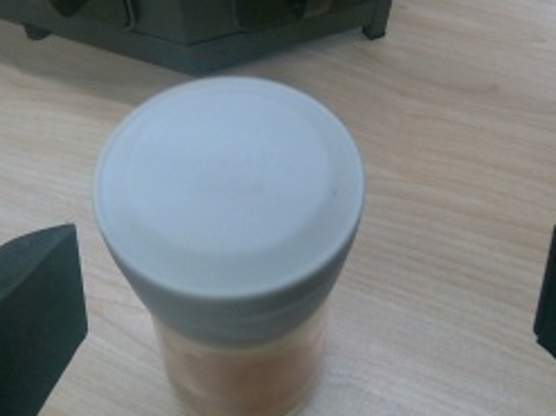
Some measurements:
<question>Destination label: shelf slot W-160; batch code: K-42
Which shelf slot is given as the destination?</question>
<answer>Shelf slot W-160</answer>
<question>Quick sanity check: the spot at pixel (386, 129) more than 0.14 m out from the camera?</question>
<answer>Yep</answer>
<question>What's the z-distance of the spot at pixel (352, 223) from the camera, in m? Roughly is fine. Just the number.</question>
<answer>0.09</answer>
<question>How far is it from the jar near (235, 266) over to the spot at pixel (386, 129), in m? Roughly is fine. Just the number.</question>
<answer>0.22</answer>
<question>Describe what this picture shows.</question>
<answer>A container with a round pale grey lid stands on a light wood-grain surface between two dark gripper fingers, with a dark object behind it.</answer>
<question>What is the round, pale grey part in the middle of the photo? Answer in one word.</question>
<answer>Lid</answer>
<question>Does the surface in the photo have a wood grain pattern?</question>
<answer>Yes, the surface has a light wood grain pattern.</answer>
